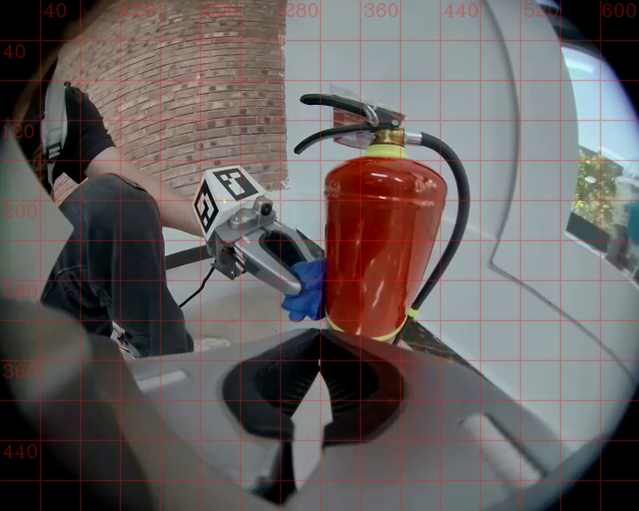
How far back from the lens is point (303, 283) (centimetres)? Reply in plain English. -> About 18.0 cm from the camera.
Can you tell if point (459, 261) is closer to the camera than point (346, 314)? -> no
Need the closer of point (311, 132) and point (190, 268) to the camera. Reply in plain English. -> Closer: point (311, 132)
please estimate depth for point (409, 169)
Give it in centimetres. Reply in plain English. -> Point (409, 169) sits about 9.5 cm away.
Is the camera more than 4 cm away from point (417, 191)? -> yes
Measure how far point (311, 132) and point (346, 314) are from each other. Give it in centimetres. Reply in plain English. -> About 74.0 cm, straight-line.
